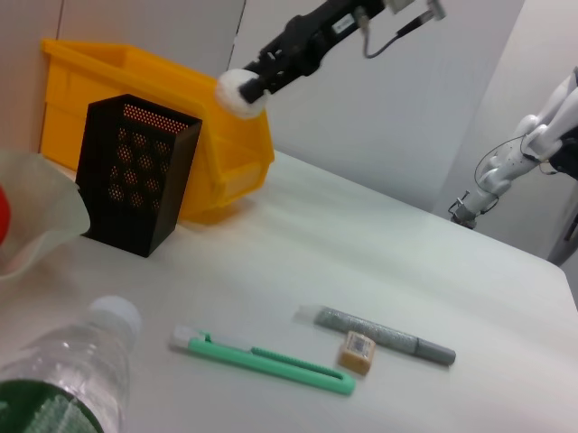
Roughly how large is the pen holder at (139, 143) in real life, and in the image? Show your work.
Physical size ≈ 12.9 cm
Edges: (112, 244), (148, 102)
Size in the image = √((148 - 112)² + (244 - 102)²) = 146 px
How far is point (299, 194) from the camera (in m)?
0.743
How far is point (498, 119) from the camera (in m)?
2.422
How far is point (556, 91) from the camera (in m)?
2.178
